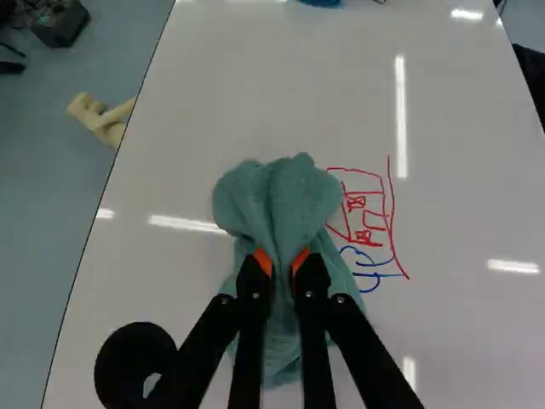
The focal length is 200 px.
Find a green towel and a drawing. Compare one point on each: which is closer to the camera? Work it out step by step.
Green towel: at (275, 206), depth ≈ 17.5 cm
Drawing: at (364, 226), depth ≈ 24.5 cm
Compare the depths: 17.5 < 24.5
Closer: green towel
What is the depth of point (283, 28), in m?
0.339
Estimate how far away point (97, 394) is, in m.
0.193
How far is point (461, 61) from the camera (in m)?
0.319
